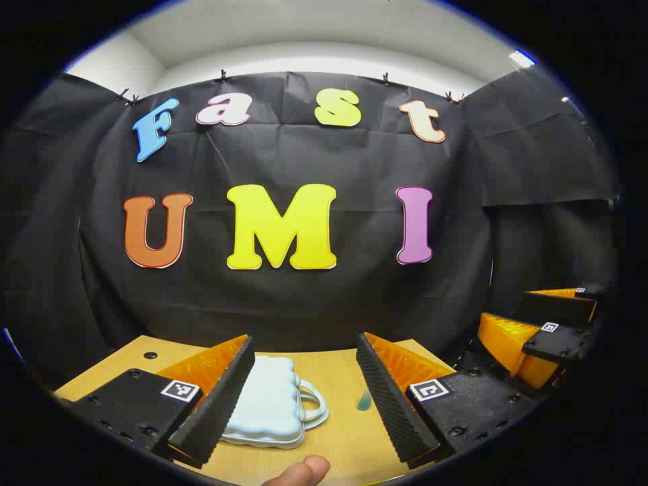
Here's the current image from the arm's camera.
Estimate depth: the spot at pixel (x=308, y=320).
Maybe 61.2 cm.
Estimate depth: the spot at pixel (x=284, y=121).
Maybe 60.8 cm.
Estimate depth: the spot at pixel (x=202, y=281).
Maybe 56.2 cm.
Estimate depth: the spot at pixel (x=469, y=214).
Maybe 67.1 cm.
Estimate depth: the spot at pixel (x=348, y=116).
Maybe 63.7 cm.
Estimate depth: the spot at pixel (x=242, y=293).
Maybe 57.8 cm.
